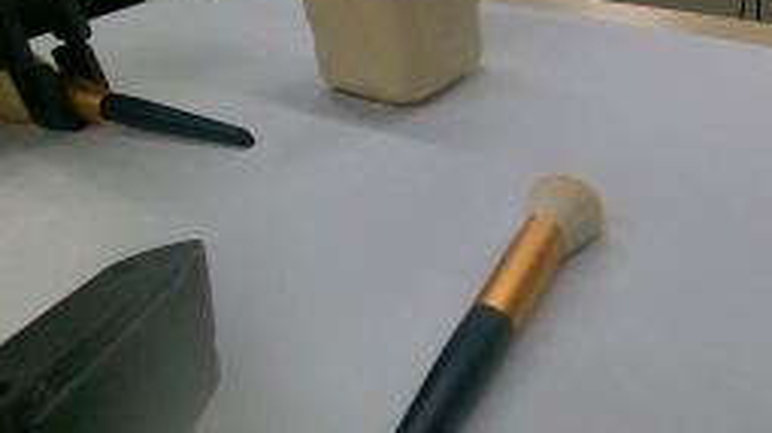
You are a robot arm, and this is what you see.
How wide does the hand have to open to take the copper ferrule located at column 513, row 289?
1.9 centimetres.

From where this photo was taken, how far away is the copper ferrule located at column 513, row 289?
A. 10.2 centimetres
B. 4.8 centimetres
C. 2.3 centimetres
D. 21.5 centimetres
D

